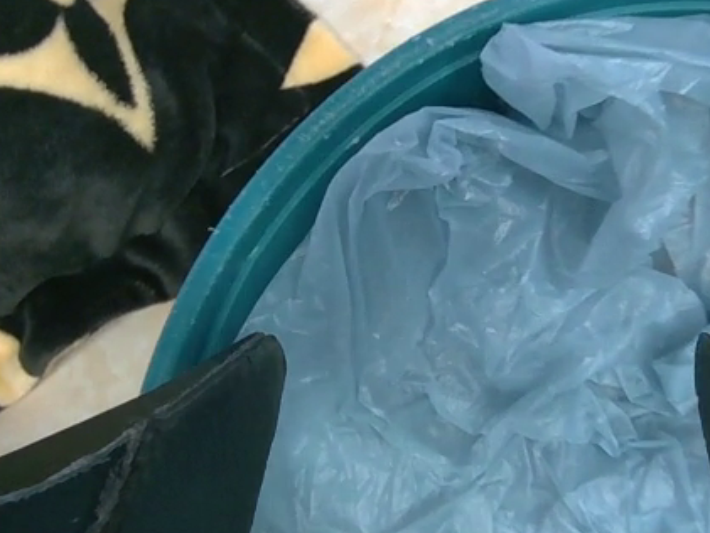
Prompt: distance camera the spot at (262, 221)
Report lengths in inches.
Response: 6.1 in.

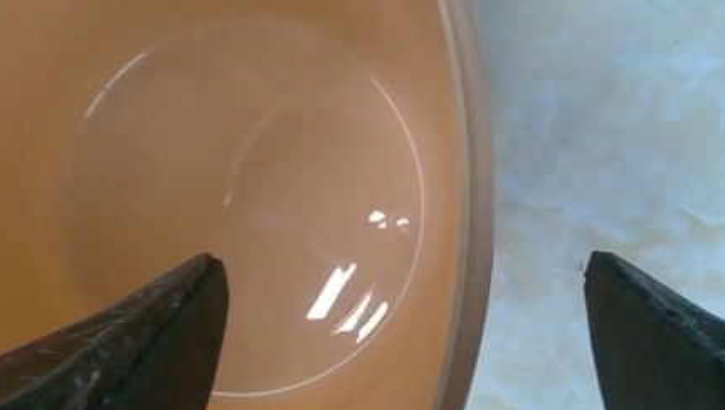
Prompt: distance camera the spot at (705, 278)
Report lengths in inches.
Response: 12.9 in.

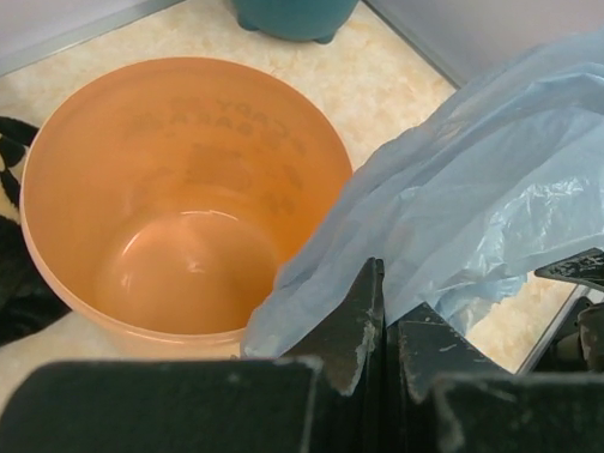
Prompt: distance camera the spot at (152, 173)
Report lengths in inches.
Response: 22.5 in.

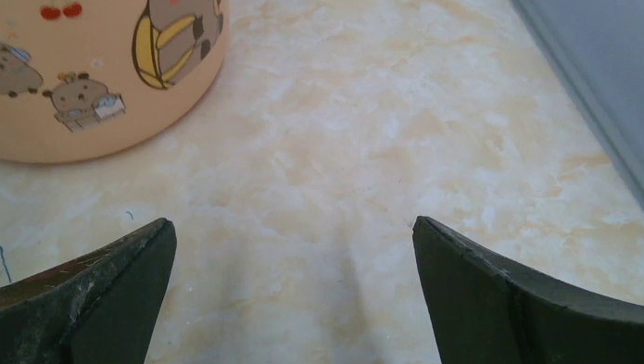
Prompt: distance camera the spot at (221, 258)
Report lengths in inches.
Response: 8.5 in.

